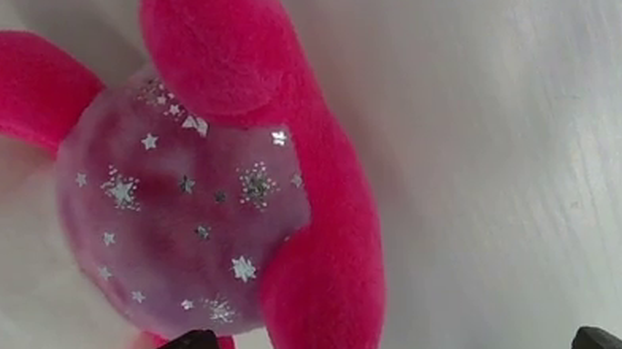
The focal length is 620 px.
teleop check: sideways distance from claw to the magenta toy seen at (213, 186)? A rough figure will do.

Looks like 0.05 m left.

